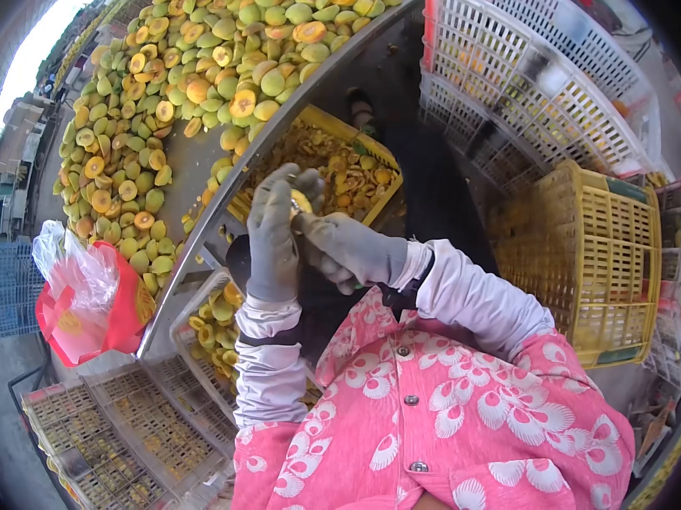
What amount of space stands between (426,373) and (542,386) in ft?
0.427

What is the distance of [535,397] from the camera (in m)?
0.162

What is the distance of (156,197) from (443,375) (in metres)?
0.674

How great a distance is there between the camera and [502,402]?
16.7cm

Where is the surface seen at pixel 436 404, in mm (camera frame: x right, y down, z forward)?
(95, 143, 211)

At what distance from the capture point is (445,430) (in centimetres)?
17.4

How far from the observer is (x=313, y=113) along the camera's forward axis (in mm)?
636

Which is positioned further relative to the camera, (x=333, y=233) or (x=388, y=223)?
(x=388, y=223)

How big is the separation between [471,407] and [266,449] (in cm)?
22.2

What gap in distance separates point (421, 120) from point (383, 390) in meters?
0.822

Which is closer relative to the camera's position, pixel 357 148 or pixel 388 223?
pixel 357 148

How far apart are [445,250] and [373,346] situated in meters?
0.164

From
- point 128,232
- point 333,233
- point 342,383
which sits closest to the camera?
point 333,233

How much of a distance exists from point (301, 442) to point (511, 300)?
0.284 m

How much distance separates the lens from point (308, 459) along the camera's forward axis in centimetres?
20.8

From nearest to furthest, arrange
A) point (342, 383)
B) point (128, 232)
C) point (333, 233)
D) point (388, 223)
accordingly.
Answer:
point (333, 233)
point (342, 383)
point (128, 232)
point (388, 223)

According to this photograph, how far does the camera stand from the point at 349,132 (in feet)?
1.886

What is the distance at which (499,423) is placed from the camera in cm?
15.1

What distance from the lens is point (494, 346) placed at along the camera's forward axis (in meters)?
0.280

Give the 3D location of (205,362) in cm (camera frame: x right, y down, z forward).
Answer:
(-42.7, 34.0, 69.9)

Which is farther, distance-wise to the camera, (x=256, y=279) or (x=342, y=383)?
(x=342, y=383)

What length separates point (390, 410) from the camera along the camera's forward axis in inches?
9.22

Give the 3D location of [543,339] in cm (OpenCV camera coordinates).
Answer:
(22.0, 8.7, 20.7)
